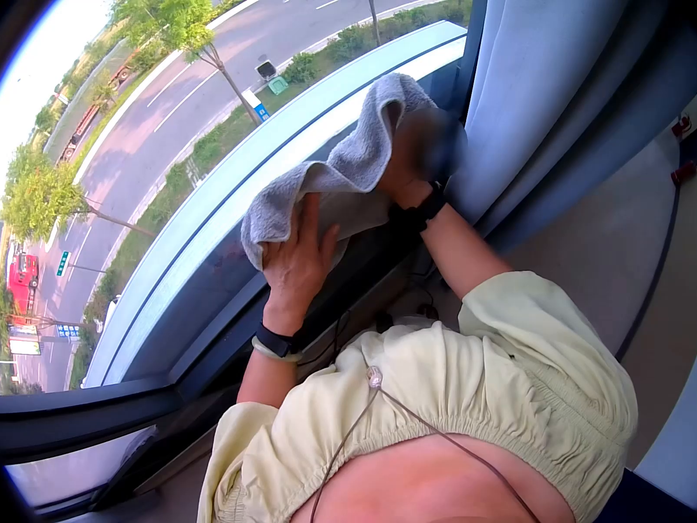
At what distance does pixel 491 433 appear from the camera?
13.1 cm

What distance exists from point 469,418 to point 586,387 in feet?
0.29

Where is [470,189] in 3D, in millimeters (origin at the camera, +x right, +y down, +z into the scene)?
(162, -98, 324)

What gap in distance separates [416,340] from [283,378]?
21.0cm

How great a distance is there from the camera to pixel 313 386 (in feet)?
0.76

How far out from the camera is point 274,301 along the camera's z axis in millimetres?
337

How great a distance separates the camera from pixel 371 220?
0.41 meters

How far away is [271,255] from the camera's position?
318 mm

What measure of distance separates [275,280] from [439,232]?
22.5cm

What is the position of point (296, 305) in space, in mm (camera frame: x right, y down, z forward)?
(-66, 56, 336)

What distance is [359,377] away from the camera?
9.84 inches

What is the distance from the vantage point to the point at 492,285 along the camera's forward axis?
0.28 meters

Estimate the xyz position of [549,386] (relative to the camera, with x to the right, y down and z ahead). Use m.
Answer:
(0.147, 0.092, 0.140)

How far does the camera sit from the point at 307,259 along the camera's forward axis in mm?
321

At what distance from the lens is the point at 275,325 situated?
0.34m
